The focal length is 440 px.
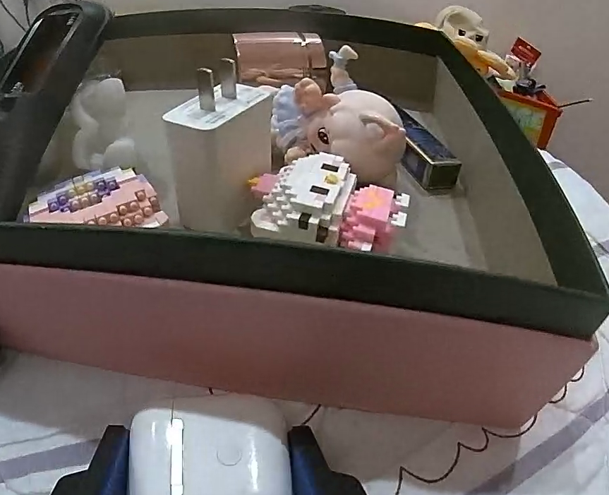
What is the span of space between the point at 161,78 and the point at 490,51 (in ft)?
2.424

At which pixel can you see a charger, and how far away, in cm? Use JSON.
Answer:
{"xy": [221, 143], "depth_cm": 14.1}

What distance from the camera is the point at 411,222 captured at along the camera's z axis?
0.185 meters

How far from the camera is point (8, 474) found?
93 mm

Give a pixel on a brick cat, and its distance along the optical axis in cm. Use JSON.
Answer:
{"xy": [320, 200], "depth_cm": 14.5}

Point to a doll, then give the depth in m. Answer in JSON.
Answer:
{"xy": [356, 122], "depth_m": 0.167}

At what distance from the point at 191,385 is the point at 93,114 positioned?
117 millimetres

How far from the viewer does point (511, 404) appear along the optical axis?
0.369 feet

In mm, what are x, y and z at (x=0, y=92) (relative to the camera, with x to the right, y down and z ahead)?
(-120, -73, 143)

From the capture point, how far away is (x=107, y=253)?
0.091m

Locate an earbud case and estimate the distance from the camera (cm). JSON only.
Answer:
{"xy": [207, 482], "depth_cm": 8.8}

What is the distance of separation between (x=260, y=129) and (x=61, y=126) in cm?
8.0

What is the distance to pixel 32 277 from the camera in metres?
0.095

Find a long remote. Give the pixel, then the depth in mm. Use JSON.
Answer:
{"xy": [24, 122], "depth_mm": 137}

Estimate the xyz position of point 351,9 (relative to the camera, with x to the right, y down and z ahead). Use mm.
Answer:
(141, -575, 941)

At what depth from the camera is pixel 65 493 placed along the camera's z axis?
2.80 inches

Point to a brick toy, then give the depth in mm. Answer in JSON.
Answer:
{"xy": [101, 200], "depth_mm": 139}

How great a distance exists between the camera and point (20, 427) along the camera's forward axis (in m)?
0.104

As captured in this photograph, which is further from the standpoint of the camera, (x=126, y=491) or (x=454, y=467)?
(x=454, y=467)

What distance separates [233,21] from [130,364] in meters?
0.233

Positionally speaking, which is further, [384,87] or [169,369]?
[384,87]

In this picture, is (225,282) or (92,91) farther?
(92,91)

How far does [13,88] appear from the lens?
0.145 metres
